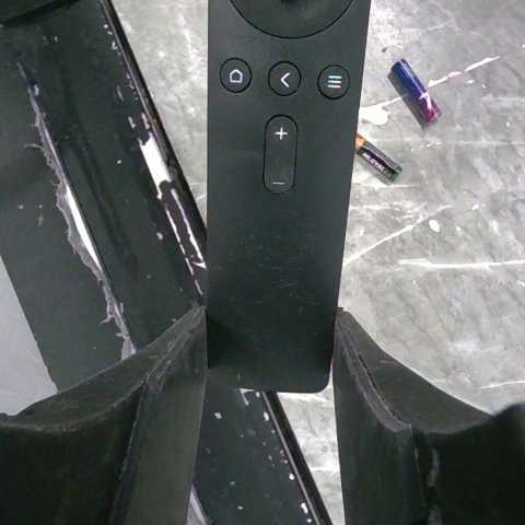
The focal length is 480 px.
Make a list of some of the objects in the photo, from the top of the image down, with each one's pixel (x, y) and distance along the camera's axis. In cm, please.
- purple battery: [403, 70]; 29.7 cm
- black and orange battery: [366, 151]; 29.5 cm

